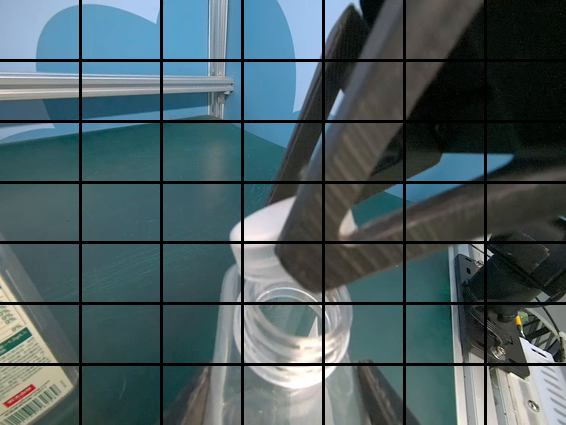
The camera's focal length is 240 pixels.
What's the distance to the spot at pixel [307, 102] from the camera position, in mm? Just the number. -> 96
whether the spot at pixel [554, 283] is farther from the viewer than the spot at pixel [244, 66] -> no
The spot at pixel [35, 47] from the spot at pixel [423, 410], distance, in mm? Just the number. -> 694
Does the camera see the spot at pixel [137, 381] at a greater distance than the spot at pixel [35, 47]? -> no
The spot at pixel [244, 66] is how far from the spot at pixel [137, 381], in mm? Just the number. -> 674
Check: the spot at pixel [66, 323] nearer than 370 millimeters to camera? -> yes
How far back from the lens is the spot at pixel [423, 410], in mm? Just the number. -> 201
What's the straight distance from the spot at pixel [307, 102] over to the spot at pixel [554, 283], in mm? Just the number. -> 312
